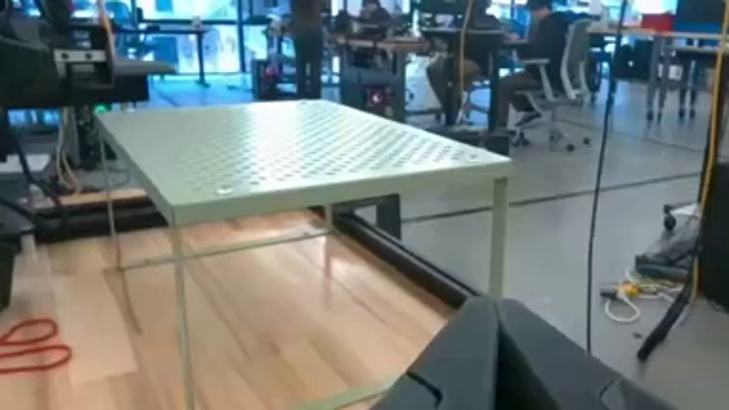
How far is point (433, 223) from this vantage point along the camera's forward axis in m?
3.383

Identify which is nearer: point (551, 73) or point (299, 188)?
point (299, 188)

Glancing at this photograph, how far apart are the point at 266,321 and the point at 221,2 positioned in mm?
4406

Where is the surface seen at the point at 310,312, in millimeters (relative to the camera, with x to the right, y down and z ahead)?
(-45, 93, 541)

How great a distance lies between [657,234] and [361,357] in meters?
3.161

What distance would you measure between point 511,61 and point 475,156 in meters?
4.717

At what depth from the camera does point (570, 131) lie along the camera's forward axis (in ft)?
17.371

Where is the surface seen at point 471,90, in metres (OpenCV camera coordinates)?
(0.873, -0.925, 4.896)

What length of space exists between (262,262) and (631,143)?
4952 mm

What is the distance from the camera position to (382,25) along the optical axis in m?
4.590

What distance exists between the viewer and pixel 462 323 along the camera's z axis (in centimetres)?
9.1

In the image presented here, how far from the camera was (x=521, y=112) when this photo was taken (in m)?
5.305

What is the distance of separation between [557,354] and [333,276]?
54.6 centimetres

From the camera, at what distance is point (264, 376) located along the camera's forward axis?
0.448m

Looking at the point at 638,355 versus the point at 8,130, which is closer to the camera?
the point at 8,130

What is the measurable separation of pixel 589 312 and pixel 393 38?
9.583 ft

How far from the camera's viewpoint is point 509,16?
4799 millimetres

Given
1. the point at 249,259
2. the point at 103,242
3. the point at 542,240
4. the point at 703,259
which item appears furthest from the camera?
the point at 542,240

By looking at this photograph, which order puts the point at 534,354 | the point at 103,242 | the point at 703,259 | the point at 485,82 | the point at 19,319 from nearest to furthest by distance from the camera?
the point at 534,354 < the point at 19,319 < the point at 103,242 < the point at 703,259 < the point at 485,82

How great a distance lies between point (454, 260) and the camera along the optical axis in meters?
2.880

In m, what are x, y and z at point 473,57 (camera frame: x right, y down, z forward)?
(0.861, -1.149, 4.749)

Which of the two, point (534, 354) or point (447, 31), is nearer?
point (534, 354)

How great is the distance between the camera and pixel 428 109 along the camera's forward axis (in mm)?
4962
